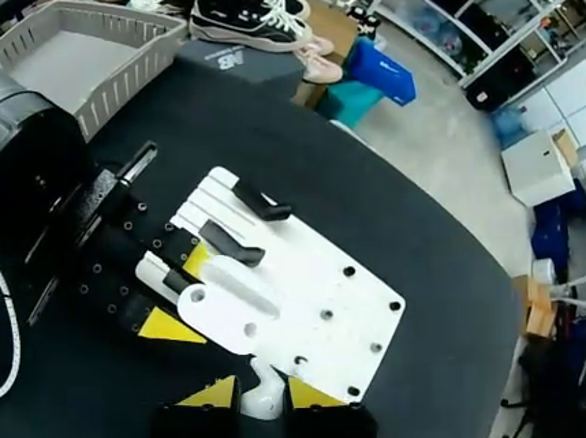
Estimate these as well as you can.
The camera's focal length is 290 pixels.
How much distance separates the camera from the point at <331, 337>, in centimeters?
I'd say 30.6 cm.

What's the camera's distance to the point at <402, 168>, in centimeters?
The depth is 157.0 cm.

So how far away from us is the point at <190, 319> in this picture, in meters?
That's 0.136 m.

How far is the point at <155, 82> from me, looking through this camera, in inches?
14.3 in from the camera.

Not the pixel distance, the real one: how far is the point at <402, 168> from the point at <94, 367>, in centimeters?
About 165.3 cm apart.

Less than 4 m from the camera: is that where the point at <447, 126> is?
yes

